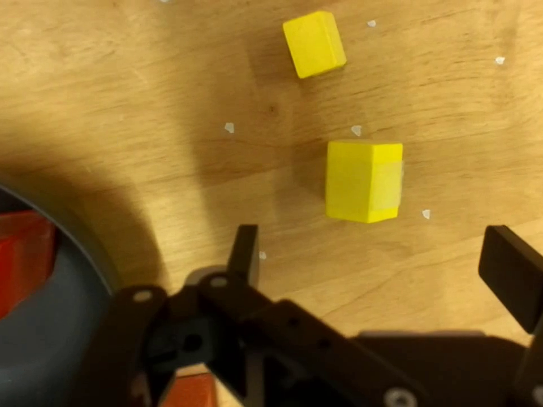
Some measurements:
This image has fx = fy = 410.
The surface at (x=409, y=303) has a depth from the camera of 26.6 cm.
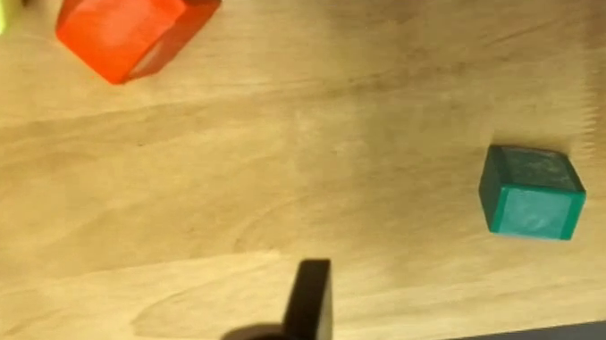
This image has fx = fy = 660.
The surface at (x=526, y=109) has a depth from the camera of 26.0 cm.
